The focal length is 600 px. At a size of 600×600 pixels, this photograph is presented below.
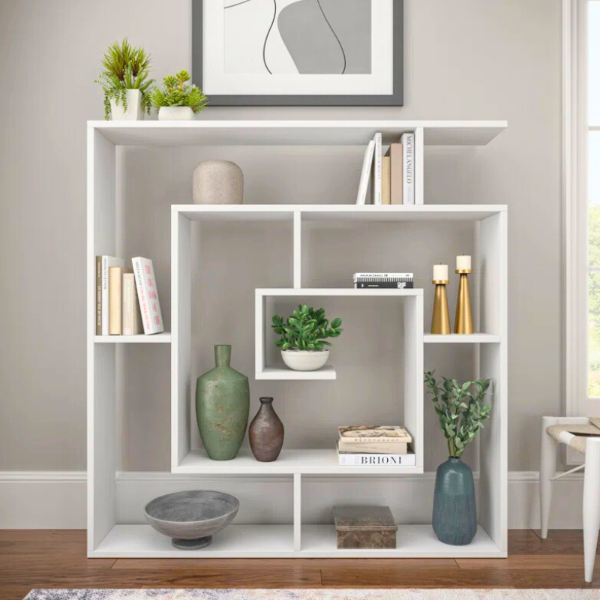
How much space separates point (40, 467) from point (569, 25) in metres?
2.55

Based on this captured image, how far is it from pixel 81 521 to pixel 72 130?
1448mm

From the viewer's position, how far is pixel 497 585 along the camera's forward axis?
175 centimetres

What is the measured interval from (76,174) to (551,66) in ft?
5.92

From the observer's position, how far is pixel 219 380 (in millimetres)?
2014

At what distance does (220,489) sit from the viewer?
2221 millimetres

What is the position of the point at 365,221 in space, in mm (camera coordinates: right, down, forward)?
(243, -290, 2227)

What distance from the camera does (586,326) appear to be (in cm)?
223

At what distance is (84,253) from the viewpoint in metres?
2.24

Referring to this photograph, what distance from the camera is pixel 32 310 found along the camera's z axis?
2.25m

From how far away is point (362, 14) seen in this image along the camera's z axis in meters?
2.21

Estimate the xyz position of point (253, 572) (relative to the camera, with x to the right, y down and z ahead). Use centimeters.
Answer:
(-14, 83, 183)

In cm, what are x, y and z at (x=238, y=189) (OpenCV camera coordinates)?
(-21, -37, 201)

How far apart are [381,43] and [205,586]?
1.92 meters

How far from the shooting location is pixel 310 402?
224 centimetres

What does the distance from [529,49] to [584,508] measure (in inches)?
63.3

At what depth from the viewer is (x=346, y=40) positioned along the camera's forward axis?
222 centimetres

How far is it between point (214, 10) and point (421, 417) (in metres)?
1.64
